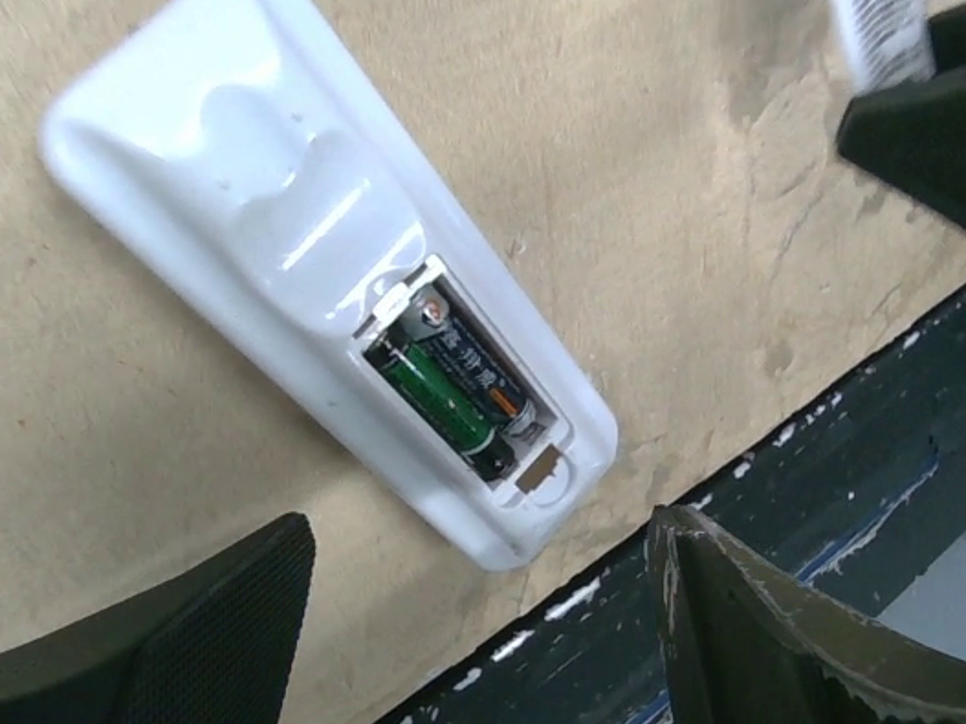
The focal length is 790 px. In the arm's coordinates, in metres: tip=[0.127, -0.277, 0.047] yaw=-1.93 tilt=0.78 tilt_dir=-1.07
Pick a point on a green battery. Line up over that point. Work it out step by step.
Green battery: at (404, 365)
Going straight down, the gripper lands at: (441, 483)
Offset right in the picture ≈ -0.008 m
Offset up in the picture ≈ 0.026 m
Picture right, in the arm's axes = (cos(yaw), sin(yaw)) = (cos(-1.93), sin(-1.93)) = (-0.352, -0.936)
Picture up, in the arm's axes = (-sin(yaw), cos(yaw)) = (0.936, -0.352)
Move = offset right * picture right + offset up * picture up = -0.008 * (-0.352, -0.936) + 0.026 * (0.936, -0.352) = (0.027, -0.002) m
New position = tip + move = (0.127, -0.277) + (0.027, -0.002) = (0.154, -0.279) m
Distance to move = sqrt(0.027^2 + (-0.002)^2) = 0.027 m
Lined up already (within 0.02 m)? 0.027 >= 0.02, so no
